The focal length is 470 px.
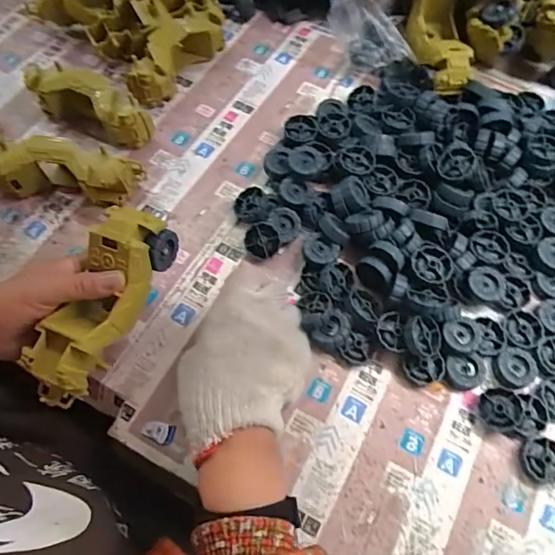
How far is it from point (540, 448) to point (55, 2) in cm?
77.8

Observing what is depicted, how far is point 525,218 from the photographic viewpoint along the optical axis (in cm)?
51.1

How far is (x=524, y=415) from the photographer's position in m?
0.429

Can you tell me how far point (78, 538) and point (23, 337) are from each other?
6.63 inches

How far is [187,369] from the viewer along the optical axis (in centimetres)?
35.5

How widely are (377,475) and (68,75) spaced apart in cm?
56.0

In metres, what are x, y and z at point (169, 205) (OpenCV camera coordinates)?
(-0.125, -0.083, 0.543)

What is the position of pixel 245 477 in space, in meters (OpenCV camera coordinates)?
(-0.022, 0.137, 0.323)

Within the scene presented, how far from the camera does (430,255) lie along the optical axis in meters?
0.469

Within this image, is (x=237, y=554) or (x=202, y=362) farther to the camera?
(x=202, y=362)

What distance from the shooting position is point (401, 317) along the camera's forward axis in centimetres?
46.2

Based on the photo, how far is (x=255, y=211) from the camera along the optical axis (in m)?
0.518

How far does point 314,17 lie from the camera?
0.694 m

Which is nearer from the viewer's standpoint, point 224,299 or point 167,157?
point 224,299

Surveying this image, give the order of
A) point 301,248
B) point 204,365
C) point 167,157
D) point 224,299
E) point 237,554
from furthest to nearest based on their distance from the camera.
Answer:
point 167,157
point 301,248
point 224,299
point 204,365
point 237,554

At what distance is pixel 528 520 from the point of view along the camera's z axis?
406 millimetres

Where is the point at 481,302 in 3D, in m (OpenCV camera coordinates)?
(0.209, 0.025, 0.481)

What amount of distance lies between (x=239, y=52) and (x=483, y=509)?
25.11 inches

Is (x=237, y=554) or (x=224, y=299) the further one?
(x=224, y=299)

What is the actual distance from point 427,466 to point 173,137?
46.9 centimetres

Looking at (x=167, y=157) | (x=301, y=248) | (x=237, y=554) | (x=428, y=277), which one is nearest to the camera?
(x=237, y=554)

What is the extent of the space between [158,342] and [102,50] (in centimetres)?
42.9

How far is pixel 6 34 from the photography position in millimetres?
697
